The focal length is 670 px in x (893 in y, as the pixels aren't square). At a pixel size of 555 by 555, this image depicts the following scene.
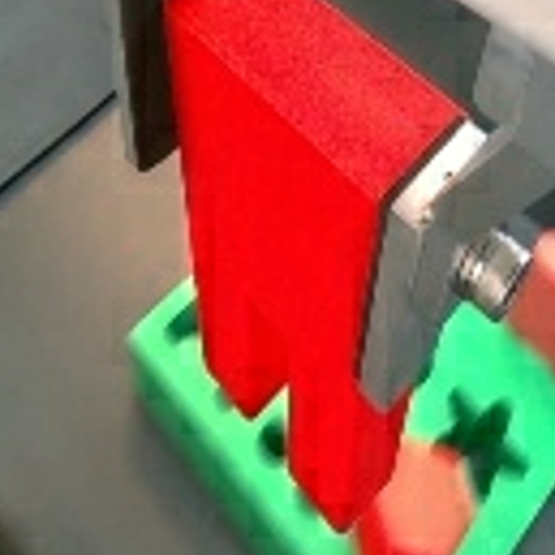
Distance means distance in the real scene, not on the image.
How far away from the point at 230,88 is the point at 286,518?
0.868ft

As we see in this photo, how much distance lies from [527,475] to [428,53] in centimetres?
30.9

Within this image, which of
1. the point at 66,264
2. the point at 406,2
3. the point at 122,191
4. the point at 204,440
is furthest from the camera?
the point at 406,2

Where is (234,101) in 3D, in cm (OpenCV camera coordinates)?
(-0.9, -2.7, 14.1)

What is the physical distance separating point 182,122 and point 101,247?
0.371 meters

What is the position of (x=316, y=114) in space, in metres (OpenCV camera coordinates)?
(0.007, -0.023, 0.130)

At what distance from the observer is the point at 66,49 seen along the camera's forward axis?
0.565 m

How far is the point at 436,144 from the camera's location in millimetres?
125

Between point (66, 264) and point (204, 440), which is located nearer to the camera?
point (204, 440)

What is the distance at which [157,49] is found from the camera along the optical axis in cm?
15.4

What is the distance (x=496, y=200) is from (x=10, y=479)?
0.390 m

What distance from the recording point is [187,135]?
0.160 metres

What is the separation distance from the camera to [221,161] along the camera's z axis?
0.152 meters

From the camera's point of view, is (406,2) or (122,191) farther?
(406,2)

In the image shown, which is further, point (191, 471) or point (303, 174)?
point (191, 471)

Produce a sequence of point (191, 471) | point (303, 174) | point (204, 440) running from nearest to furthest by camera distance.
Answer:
point (303, 174)
point (204, 440)
point (191, 471)

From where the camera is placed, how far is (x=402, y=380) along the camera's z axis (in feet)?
0.449

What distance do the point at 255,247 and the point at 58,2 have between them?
18.74 inches

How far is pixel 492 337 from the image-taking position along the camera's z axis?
0.442 metres

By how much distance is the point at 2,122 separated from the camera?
1.737 feet

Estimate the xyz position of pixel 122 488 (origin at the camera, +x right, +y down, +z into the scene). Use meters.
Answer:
(-0.100, 0.102, 0.422)

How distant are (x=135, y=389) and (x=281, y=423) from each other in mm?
117

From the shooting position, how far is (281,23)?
0.474 ft
